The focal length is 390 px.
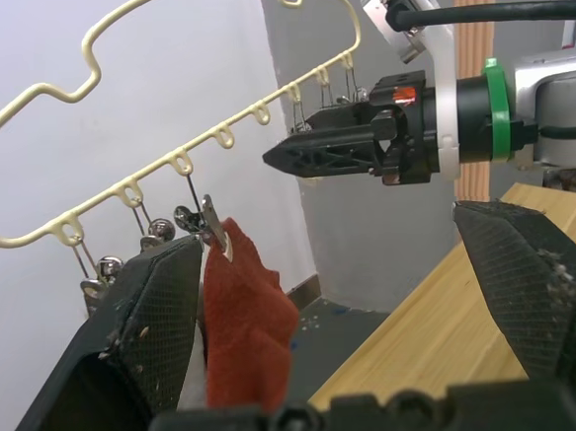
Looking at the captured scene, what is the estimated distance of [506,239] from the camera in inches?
3.08

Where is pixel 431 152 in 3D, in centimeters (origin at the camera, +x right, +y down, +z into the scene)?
(7.3, -3.2, 19.8)

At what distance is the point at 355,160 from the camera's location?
20.7cm

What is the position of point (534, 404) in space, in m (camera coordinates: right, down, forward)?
(0.032, 0.025, 0.050)

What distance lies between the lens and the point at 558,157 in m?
0.179

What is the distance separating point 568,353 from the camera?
0.062 meters

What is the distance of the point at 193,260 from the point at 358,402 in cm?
5.8

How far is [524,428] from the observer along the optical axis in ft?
0.155

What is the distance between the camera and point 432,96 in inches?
7.77

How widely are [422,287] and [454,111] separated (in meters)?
0.296

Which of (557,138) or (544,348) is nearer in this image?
(544,348)

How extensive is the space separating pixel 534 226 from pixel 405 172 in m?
0.134

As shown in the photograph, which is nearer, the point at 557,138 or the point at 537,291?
the point at 537,291

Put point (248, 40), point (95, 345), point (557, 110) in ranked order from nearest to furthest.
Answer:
point (95, 345)
point (557, 110)
point (248, 40)

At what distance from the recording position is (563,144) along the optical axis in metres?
0.175

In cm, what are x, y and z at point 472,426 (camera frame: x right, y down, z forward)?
(2.3, 2.6, 4.8)

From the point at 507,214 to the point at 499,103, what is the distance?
0.408 feet

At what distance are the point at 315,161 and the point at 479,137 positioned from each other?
8.4 cm

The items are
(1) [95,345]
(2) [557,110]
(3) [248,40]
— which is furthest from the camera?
(3) [248,40]

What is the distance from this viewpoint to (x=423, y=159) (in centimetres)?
20.1

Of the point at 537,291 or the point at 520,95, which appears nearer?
the point at 537,291

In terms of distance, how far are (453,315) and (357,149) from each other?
277 millimetres

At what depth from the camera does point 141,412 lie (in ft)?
0.224
